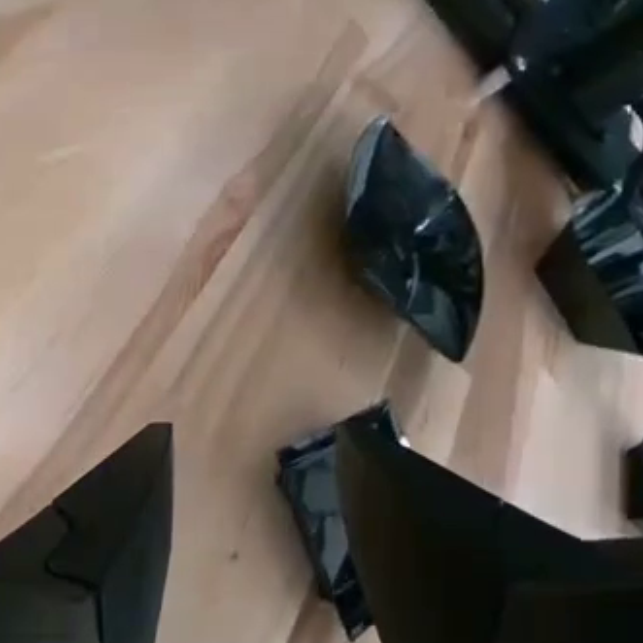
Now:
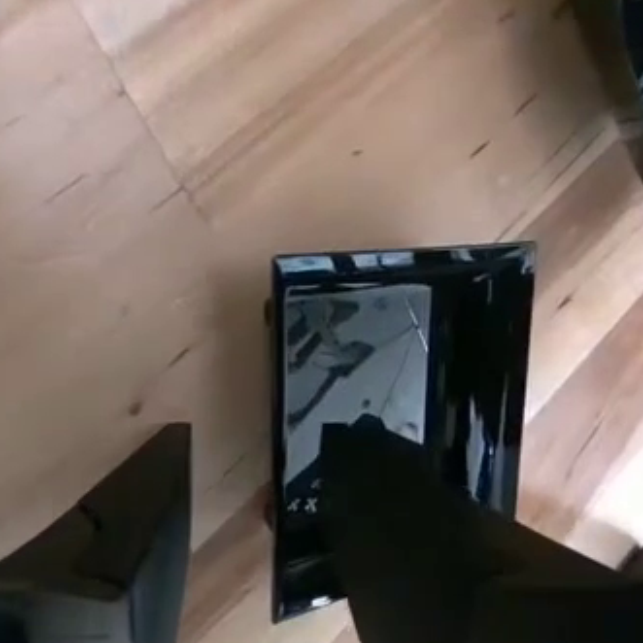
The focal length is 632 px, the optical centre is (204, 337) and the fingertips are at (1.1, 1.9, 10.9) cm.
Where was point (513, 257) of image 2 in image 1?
[386, 409]
